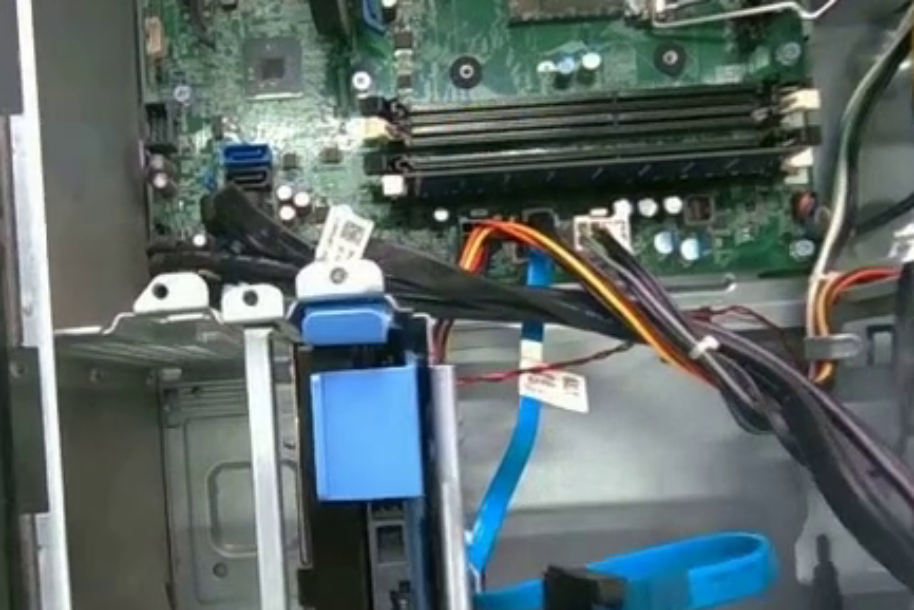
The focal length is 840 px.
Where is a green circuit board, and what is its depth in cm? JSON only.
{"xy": [467, 30], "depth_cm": 31.0}
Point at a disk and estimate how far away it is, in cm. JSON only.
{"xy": [366, 499], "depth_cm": 17.3}
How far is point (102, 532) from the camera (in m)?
0.239
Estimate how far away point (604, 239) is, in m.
0.277
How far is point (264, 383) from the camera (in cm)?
17.2
